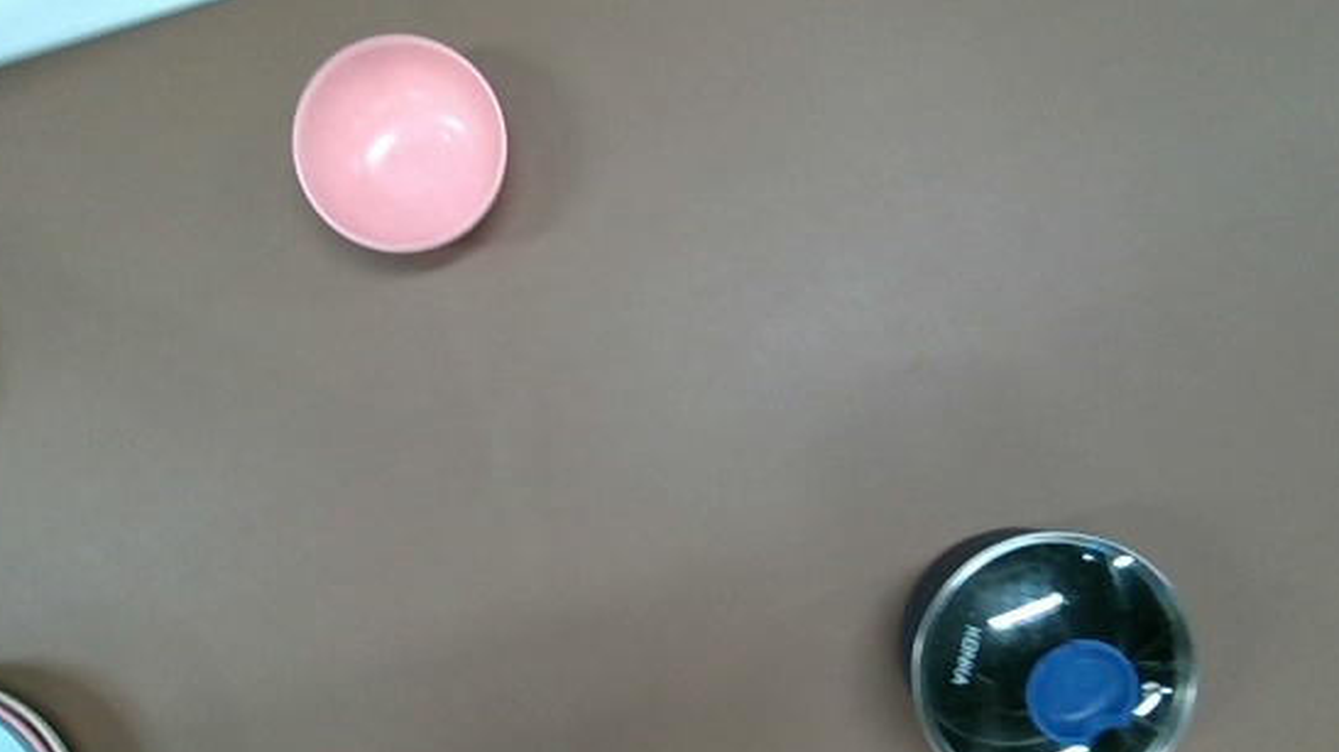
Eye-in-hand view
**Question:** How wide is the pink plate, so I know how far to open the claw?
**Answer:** 135 mm

